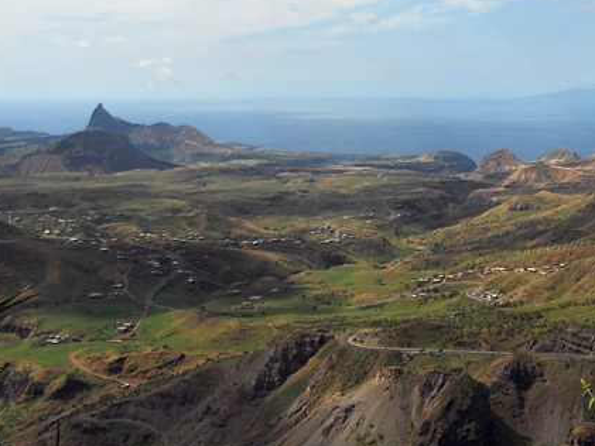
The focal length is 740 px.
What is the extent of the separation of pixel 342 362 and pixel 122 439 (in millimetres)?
17253

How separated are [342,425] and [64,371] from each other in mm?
32661

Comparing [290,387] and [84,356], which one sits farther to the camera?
[84,356]

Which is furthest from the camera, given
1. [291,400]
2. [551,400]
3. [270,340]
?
[270,340]

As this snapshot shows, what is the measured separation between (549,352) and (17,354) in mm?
53847

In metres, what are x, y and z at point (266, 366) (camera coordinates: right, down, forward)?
(-2.30, 11.56, 61.86)

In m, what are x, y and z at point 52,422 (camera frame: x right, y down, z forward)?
(-18.69, 15.42, 61.56)

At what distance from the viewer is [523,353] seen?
169ft

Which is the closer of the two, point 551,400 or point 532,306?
point 551,400

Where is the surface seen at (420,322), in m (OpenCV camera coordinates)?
(11.39, 9.10, 67.92)

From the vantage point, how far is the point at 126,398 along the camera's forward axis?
206ft

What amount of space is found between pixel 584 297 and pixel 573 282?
21.2 ft

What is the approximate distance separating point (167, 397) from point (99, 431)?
5.59m

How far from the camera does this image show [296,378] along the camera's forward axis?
59610mm

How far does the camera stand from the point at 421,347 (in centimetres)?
5974

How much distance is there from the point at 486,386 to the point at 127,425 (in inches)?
1090

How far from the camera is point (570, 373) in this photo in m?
47.8

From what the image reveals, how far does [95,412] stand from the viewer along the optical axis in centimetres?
6114

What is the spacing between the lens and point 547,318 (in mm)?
63703

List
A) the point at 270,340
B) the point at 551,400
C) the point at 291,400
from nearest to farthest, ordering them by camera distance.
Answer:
the point at 551,400 < the point at 291,400 < the point at 270,340

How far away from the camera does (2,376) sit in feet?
230

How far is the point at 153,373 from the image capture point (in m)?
69.6

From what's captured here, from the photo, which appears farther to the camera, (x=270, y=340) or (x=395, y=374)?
(x=270, y=340)
